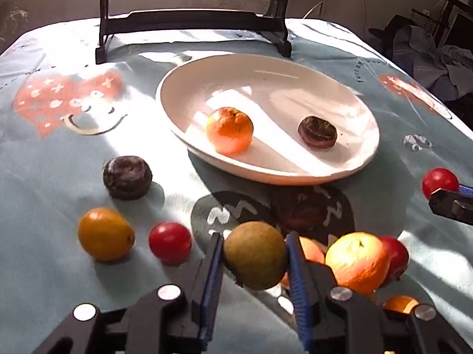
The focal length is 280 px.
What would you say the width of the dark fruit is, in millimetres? 44
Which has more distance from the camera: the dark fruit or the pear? dark fruit
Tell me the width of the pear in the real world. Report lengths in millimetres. 25
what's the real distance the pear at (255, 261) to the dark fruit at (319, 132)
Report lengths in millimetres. 213
